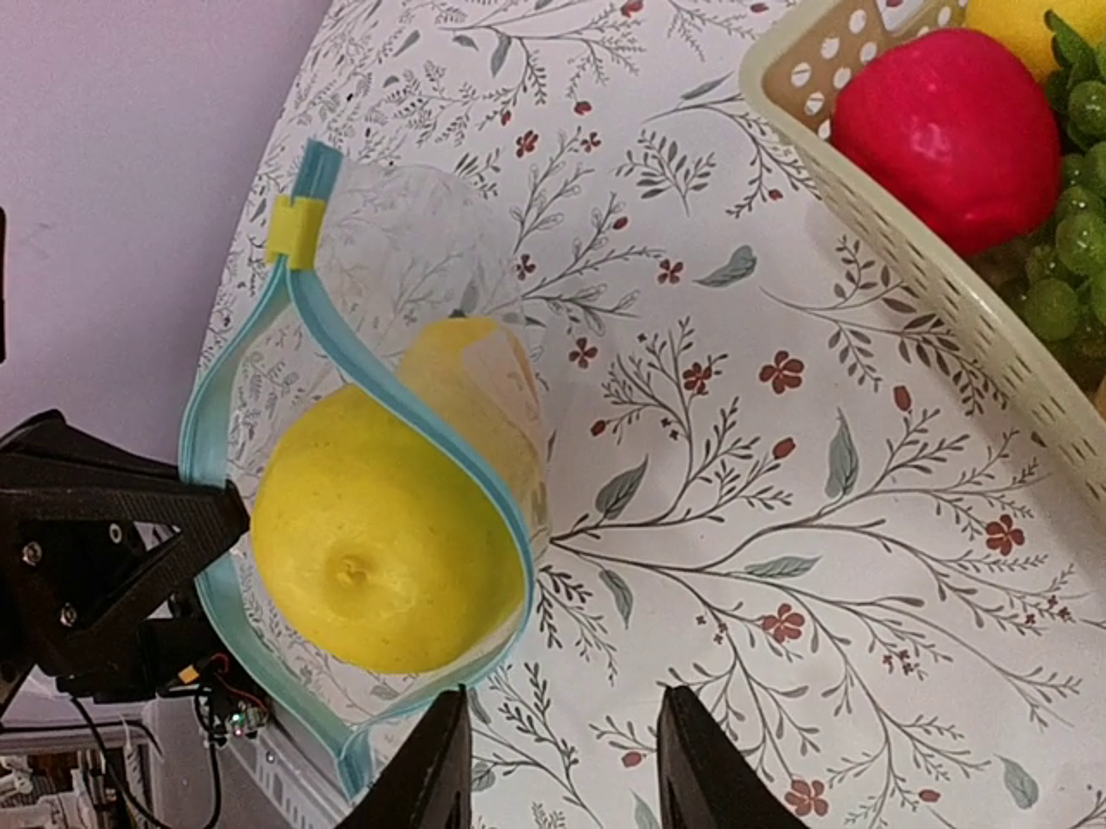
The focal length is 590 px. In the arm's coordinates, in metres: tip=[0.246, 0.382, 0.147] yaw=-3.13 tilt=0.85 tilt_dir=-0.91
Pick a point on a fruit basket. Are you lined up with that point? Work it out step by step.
Fruit basket: at (797, 69)
Going straight down, the gripper lands at: (772, 606)
Offset right in the picture ≈ 0.048 m
Offset up in the picture ≈ 0.170 m
Picture right, in the arm's axes = (cos(yaw), sin(yaw)) = (cos(-3.13), sin(-3.13)) = (-1.000, -0.012)
Picture up, in the arm's axes = (-sin(yaw), cos(yaw)) = (0.012, -1.000)
Move = offset right × picture right + offset up × picture up = 0.048 × (-1.000, -0.012) + 0.170 × (0.012, -1.000) = (-0.046, -0.171) m
New position = tip + move = (0.246, 0.382) + (-0.046, -0.171) = (0.200, 0.211) m
Length of the move = √((-0.046)² + (-0.171)²) = 0.177 m
Lined up (within 0.02 m)? 0.177 ≥ 0.02, so no
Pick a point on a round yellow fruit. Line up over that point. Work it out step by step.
Round yellow fruit: at (386, 556)
Going straight down, the gripper lands at: (772, 606)
Offset right in the picture ≈ -0.038 m
Offset up in the picture ≈ 0.027 m
Picture right, in the arm's axes = (cos(yaw), sin(yaw)) = (cos(-3.13), sin(-3.13)) = (-1.000, -0.012)
Picture up, in the arm's axes = (-sin(yaw), cos(yaw)) = (0.012, -1.000)
Move = offset right × picture right + offset up × picture up = -0.038 × (-1.000, -0.012) + 0.027 × (0.012, -1.000) = (0.038, -0.027) m
New position = tip + move = (0.246, 0.382) + (0.038, -0.027) = (0.284, 0.355) m
Length of the move = √(0.038² + (-0.027)²) = 0.047 m
Lined up before the move (within 0.02 m)? 0.047 ≥ 0.02, so no
